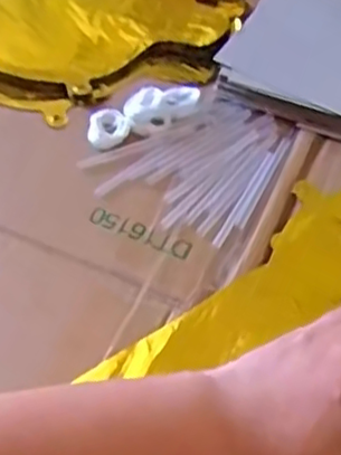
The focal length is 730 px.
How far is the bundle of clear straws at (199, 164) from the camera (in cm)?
46.5
